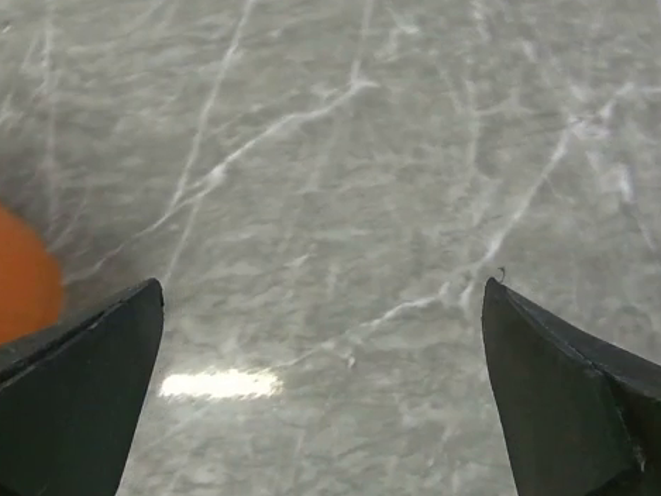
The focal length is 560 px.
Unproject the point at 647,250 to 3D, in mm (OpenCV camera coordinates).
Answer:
(219, 1, 377)

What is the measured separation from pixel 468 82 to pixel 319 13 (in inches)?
5.97

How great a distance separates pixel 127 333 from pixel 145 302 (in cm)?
1.2

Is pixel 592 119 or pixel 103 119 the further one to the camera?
pixel 103 119

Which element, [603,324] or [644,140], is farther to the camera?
[644,140]

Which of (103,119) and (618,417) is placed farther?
(103,119)

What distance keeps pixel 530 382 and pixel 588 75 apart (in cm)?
39.4

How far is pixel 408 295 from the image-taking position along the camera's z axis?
39.0 centimetres

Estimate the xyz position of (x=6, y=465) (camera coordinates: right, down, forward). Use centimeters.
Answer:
(-4.8, 3.2, 8.3)

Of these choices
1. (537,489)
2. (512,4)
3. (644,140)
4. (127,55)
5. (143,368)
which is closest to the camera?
(537,489)

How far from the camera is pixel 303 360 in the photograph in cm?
38.5

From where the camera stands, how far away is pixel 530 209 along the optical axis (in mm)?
399

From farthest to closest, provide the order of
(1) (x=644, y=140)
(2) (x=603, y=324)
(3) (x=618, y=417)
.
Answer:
(1) (x=644, y=140), (2) (x=603, y=324), (3) (x=618, y=417)

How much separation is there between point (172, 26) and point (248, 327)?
0.981 ft

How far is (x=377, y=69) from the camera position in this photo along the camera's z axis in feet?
1.507

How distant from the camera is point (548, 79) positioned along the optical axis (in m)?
0.433

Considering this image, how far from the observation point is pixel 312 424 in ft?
1.215

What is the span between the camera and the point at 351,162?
17.02 inches

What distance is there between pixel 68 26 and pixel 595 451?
1.924 ft

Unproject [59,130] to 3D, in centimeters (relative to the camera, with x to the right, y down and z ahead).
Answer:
(-23.8, -10.4, 48.5)

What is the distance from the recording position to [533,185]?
1.328 ft

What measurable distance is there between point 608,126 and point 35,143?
475 millimetres

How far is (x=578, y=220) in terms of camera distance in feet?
1.284
